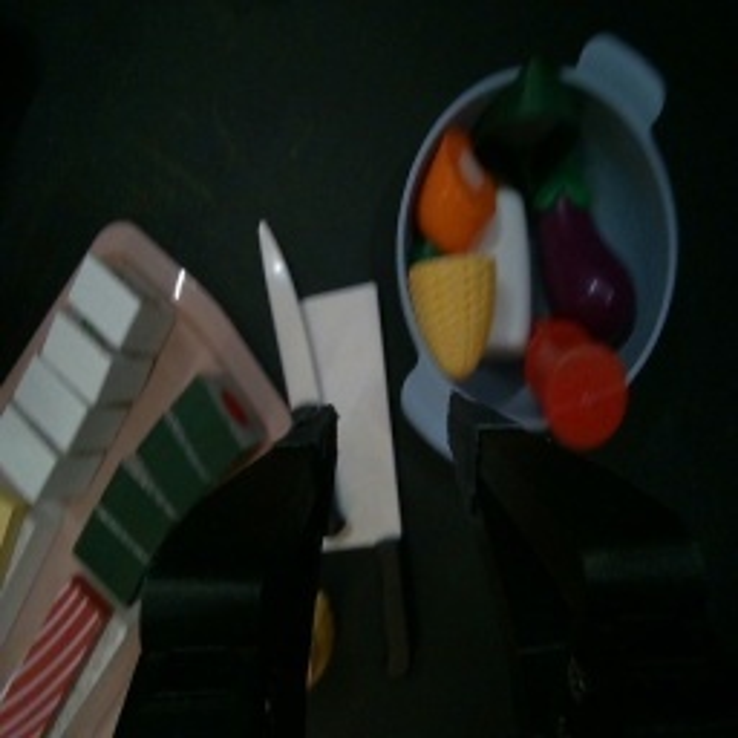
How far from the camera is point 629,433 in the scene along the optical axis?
0.935 feet

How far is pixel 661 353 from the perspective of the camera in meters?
0.287

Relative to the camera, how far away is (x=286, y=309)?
11.92 inches

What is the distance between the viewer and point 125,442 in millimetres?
310
